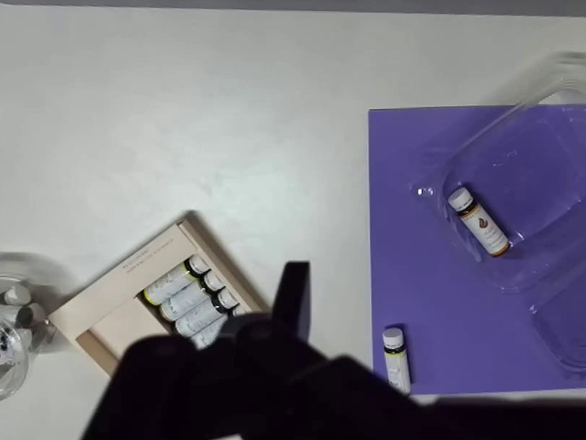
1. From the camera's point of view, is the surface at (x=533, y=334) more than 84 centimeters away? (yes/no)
No
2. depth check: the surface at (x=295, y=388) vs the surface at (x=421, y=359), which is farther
surface at (x=421, y=359)
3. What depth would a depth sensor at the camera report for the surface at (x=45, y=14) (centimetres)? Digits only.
51.7
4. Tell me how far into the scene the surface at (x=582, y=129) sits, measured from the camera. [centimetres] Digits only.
49.9
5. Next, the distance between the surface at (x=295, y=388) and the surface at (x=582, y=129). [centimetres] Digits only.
51.1
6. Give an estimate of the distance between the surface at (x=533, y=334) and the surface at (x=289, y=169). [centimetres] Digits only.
32.9
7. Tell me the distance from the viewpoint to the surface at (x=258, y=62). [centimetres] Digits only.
51.2
